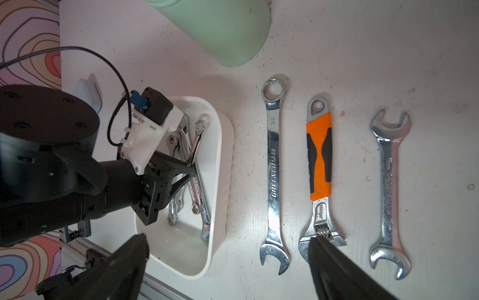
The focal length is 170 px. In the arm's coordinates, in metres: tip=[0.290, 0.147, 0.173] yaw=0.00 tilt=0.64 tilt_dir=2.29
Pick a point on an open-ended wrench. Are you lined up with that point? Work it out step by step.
Open-ended wrench: at (273, 248)
Spot straight below the gripper: (284, 187)
Offset right in the image ~ -0.015 m
Offset up in the image ~ -0.084 m
Image right, in the arm's axes = (cos(yaw), sin(yaw)) = (cos(0.00), sin(0.00)) = (1.000, 0.000)
Image up, in the arm's axes = (-sin(yaw), cos(yaw)) = (0.000, 1.000)
Move = offset right * image right + offset up * image up = -0.015 * (1.000, 0.000) + (-0.084) * (0.000, 1.000) = (-0.015, -0.084) m
New position = tip + move = (0.290, 0.147) + (-0.015, -0.084) = (0.275, 0.063) m
Distance to move = sqrt((-0.015)**2 + (-0.084)**2) = 0.085 m
Lined up (within 0.02 m)? 0.085 >= 0.02, so no
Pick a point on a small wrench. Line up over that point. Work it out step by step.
Small wrench: at (321, 226)
Spot straight below the gripper: (284, 187)
Offset right in the image ~ 0.048 m
Offset up in the image ~ -0.041 m
Image right, in the arm's axes = (cos(yaw), sin(yaw)) = (cos(0.00), sin(0.00)) = (1.000, 0.000)
Image up, in the arm's axes = (-sin(yaw), cos(yaw)) = (0.000, 1.000)
Move = offset right * image right + offset up * image up = 0.048 * (1.000, 0.000) + (-0.041) * (0.000, 1.000) = (0.048, -0.041) m
New position = tip + move = (0.290, 0.147) + (0.048, -0.041) = (0.338, 0.106) m
Distance to move = sqrt(0.048**2 + (-0.041)**2) = 0.063 m
Lined up before the move (within 0.02 m)? 0.063 >= 0.02, so no
